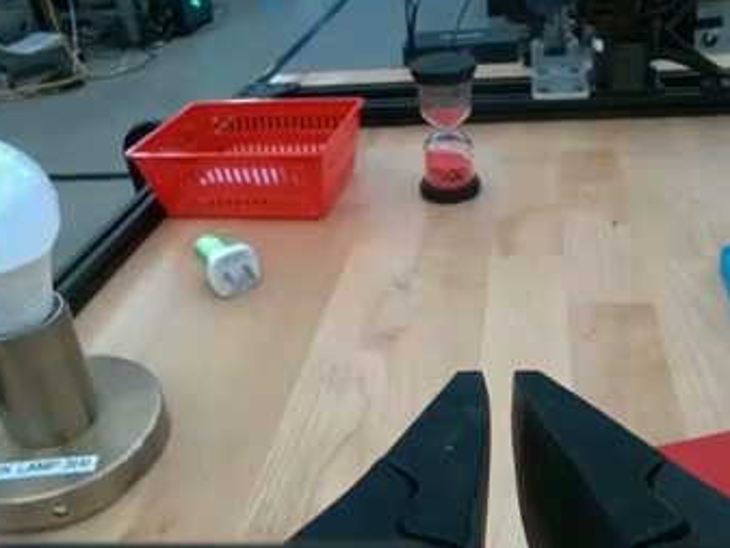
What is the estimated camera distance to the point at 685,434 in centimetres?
30.1

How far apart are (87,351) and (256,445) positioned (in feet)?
0.467

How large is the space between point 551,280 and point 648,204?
117 millimetres

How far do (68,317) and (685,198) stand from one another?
1.295ft

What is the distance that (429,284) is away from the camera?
0.428 meters

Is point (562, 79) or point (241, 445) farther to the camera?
point (562, 79)

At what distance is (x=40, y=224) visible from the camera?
11.15 inches

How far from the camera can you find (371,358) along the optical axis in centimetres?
37.8

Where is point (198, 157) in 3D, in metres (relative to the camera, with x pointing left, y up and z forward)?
(0.118, 0.084, 0.515)

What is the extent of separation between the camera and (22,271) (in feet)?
0.926

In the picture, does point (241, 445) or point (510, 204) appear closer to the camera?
point (241, 445)

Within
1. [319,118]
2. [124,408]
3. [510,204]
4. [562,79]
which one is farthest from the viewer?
[562,79]

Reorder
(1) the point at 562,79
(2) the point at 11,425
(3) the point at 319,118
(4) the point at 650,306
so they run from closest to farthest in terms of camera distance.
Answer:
(2) the point at 11,425
(4) the point at 650,306
(3) the point at 319,118
(1) the point at 562,79

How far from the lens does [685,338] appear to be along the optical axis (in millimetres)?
354

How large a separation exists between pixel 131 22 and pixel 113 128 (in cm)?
104.3

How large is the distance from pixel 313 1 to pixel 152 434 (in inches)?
193.19

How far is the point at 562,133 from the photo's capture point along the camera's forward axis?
59.8 cm

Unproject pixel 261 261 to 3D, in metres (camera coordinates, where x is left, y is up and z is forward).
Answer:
(0.069, 0.009, 0.482)

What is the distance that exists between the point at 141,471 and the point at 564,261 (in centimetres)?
26.6

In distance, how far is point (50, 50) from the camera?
373.5cm

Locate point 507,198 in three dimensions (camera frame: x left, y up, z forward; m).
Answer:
(-0.106, 0.056, 0.511)

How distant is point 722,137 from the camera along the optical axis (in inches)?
21.60
